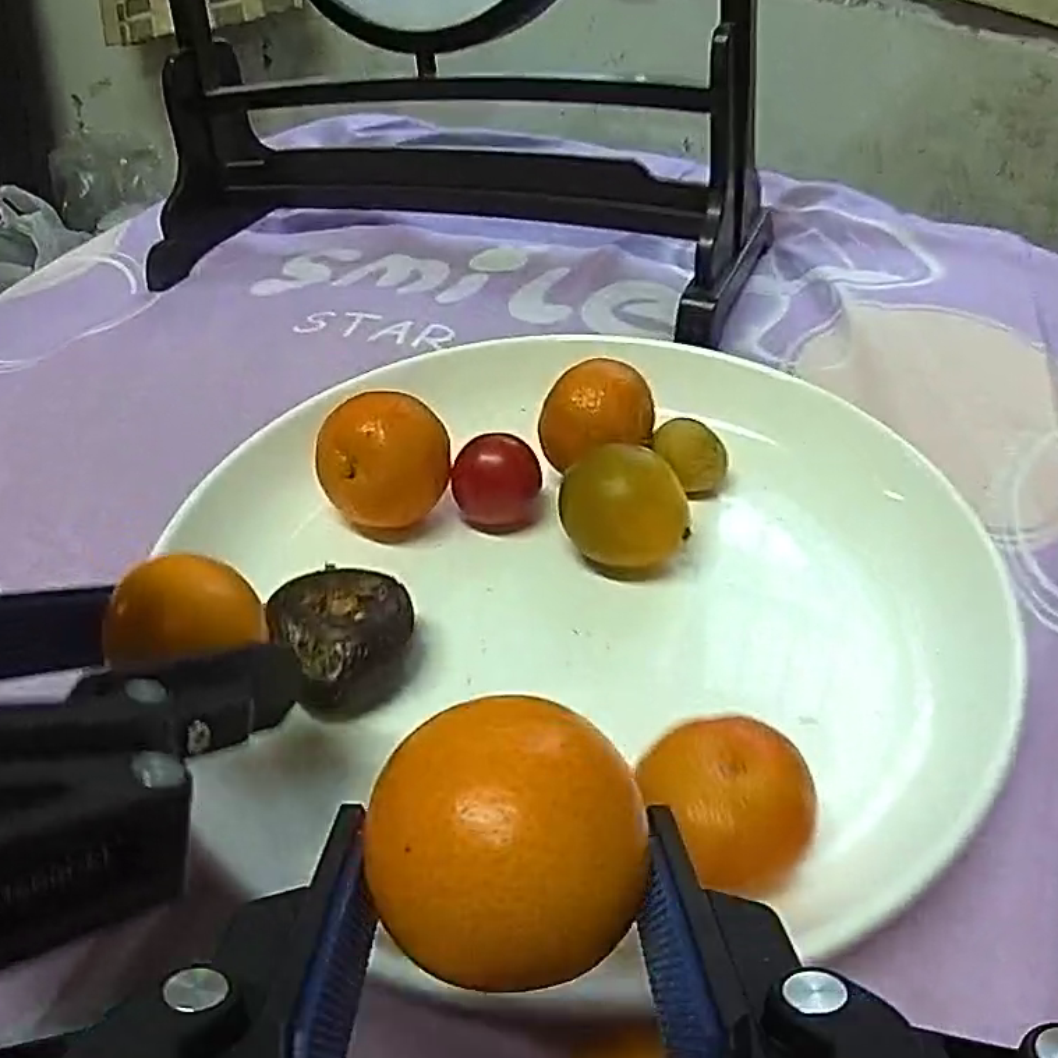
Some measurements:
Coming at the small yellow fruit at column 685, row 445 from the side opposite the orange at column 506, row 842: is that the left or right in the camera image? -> right
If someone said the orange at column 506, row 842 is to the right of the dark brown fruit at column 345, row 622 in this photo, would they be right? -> yes
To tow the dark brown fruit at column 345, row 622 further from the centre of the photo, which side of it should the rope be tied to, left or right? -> left
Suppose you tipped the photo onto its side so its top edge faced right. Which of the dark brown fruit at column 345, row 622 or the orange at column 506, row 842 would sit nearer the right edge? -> the dark brown fruit
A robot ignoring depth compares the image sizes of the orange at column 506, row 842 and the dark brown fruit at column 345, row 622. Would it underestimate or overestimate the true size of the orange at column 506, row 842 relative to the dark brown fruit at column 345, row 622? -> overestimate
